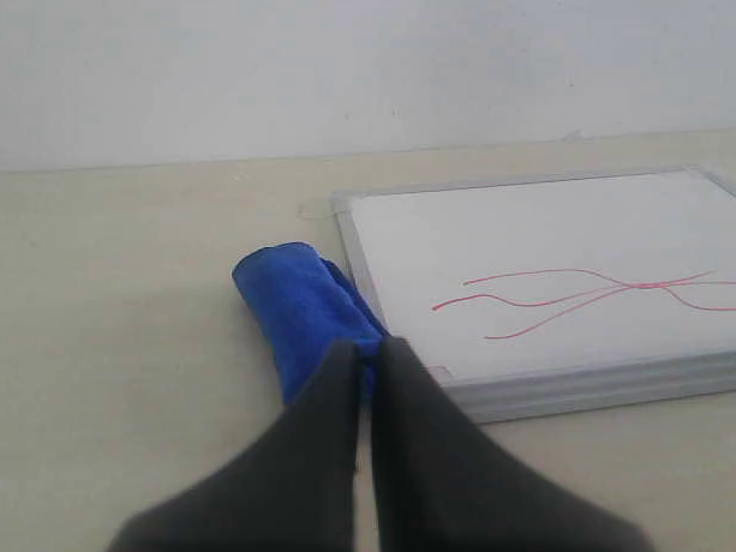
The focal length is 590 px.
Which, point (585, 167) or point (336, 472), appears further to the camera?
point (585, 167)

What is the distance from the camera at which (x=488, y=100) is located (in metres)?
0.676

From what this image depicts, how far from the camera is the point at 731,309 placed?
1.447 ft

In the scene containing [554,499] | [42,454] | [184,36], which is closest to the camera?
[554,499]

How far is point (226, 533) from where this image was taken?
0.053 meters

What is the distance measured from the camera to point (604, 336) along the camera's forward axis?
41.6 cm

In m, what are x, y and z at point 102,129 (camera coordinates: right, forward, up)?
(-0.285, 0.635, 0.158)

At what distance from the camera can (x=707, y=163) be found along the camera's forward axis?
65.5 cm

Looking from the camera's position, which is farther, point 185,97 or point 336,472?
point 185,97

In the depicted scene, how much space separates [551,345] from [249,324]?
0.702 feet

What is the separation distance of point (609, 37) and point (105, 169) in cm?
57.7

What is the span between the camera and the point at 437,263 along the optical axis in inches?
19.29

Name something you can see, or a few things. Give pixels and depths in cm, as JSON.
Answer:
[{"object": "blue cloth", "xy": [304, 313], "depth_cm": 37.7}, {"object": "whiteboard", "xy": [551, 249], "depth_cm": 51.0}]

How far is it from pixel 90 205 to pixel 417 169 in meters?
0.340

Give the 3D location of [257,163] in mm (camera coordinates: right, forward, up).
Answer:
(-126, 671, 128)

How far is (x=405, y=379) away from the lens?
0.318ft

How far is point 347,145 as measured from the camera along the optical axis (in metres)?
0.688

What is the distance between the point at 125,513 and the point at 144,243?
0.274 m
